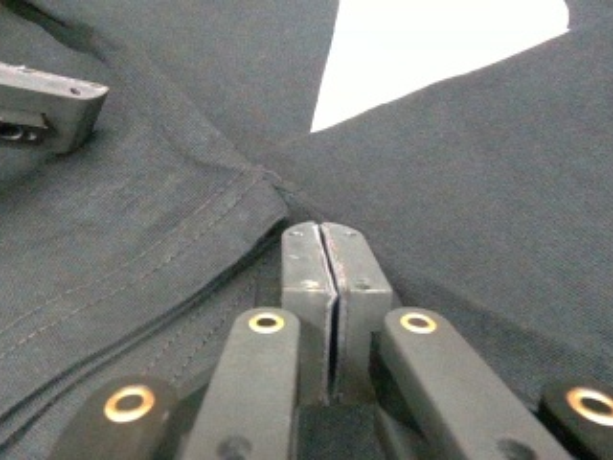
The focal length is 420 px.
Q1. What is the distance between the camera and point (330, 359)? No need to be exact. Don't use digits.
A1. Eight centimetres.

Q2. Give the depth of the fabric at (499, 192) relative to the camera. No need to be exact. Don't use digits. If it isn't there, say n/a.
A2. Twelve centimetres.

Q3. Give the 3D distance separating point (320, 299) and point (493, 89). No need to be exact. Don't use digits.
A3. Eleven centimetres.

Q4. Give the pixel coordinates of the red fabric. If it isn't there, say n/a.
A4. n/a

